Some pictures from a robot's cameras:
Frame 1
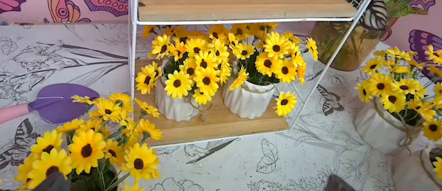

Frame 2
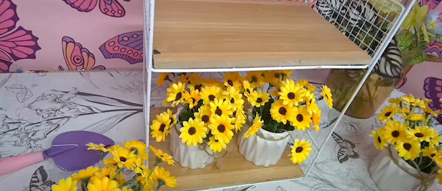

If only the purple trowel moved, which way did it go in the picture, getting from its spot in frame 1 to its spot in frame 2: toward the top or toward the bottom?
Toward the bottom.

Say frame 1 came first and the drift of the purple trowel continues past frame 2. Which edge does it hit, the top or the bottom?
The bottom.

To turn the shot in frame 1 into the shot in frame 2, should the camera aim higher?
Yes.

